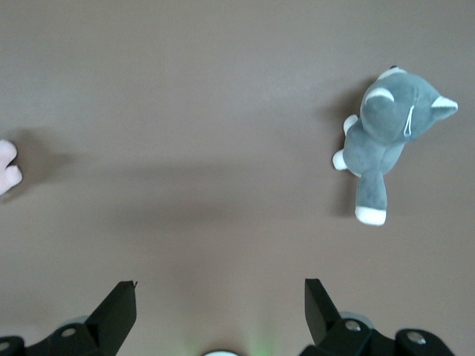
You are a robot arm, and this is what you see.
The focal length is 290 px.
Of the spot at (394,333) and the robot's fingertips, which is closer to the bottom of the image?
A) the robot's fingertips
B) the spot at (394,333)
B
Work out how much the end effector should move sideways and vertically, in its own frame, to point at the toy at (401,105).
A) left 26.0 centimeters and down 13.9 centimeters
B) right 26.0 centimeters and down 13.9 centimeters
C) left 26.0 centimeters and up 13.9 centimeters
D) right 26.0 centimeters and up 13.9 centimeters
D
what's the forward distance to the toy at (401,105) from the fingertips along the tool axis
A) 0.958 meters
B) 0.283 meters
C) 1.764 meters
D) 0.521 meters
B
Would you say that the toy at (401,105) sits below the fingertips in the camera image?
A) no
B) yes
A
